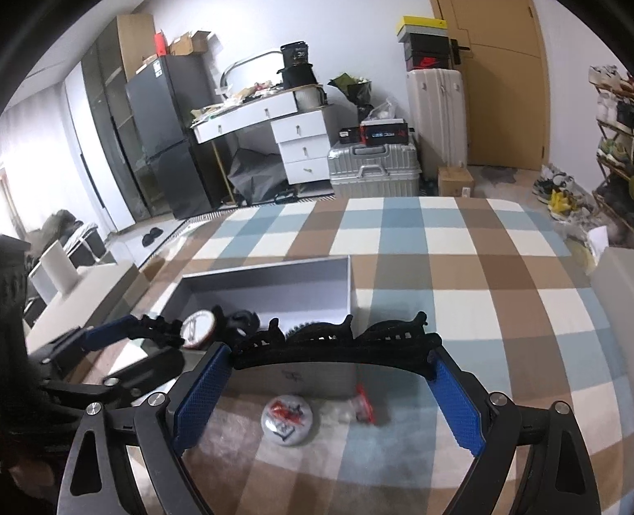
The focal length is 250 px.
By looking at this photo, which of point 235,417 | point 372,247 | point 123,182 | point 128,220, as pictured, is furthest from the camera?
point 128,220

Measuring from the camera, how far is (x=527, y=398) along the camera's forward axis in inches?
4.79

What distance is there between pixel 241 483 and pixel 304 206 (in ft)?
1.44

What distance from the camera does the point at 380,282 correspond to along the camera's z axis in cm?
26.8

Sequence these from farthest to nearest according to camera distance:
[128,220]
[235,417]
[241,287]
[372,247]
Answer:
1. [128,220]
2. [372,247]
3. [241,287]
4. [235,417]

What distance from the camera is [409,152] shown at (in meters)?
1.12

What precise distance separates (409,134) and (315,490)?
4.485ft

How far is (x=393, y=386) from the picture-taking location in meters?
0.17

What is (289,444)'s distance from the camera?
14.7 centimetres

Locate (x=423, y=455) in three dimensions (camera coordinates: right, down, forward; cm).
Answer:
(7.1, 13.1, 12.0)

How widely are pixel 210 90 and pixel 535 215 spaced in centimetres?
236.6

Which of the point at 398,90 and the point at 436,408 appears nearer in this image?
the point at 436,408

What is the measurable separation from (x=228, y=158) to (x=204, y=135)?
0.35m

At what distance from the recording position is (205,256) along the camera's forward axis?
1.341 ft

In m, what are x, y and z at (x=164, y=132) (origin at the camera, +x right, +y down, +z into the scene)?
(-1.179, -0.978, 1.535)

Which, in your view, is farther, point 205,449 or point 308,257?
point 308,257

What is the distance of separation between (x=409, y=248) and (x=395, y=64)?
1.71 m

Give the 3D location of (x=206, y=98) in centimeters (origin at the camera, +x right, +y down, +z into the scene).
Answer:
(-93.8, -135.1, 169.4)

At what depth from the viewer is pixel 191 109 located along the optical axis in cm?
155.4

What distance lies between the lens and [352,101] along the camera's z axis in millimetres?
1462

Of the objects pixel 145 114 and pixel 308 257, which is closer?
pixel 308 257

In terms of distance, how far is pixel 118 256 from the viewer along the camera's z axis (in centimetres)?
192.2

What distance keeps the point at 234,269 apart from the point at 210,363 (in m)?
0.15
